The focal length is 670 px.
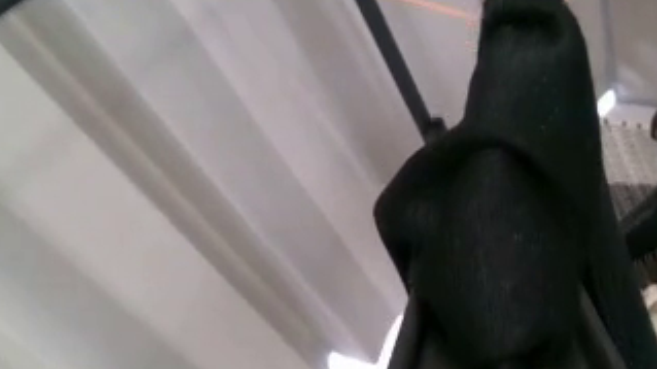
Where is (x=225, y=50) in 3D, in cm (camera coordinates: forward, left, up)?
(105.6, 15.0, 19.8)

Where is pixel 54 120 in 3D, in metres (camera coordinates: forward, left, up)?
(0.947, 0.355, 0.081)

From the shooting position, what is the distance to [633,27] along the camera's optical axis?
1.619m

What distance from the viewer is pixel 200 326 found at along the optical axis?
116.9 cm

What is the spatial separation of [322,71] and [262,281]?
382 mm

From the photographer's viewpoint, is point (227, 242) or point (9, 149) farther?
point (227, 242)

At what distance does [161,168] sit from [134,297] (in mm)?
212

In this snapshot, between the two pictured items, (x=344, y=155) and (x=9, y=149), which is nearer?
(x=9, y=149)

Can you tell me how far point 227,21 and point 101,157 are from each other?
0.268m

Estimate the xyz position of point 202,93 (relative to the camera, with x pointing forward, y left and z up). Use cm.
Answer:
(105.7, 18.4, 13.3)

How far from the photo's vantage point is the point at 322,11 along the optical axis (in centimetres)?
112.6

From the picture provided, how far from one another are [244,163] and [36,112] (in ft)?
1.032

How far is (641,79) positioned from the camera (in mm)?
1693

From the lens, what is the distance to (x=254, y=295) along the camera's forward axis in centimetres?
121.0

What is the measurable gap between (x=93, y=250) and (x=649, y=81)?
4.575 feet

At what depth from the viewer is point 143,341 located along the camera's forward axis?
111.5cm

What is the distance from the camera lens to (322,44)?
114.2 centimetres

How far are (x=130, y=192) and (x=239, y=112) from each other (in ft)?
0.676

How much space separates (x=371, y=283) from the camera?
1.350m

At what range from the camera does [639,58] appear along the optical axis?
5.448ft
